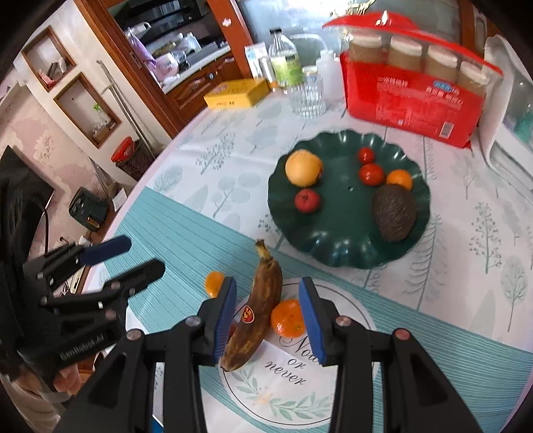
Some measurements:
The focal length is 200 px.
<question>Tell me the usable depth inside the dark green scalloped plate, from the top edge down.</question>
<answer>About 0.8 inches.</answer>
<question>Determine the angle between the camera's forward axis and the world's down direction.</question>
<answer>About 34°.</answer>
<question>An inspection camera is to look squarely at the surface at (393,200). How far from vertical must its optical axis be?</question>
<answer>About 16°.</answer>
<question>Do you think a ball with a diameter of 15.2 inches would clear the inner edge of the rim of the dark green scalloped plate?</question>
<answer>No.</answer>
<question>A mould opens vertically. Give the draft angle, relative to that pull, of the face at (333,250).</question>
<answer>About 64°.</answer>
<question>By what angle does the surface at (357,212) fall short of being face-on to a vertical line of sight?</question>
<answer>About 1°.</answer>
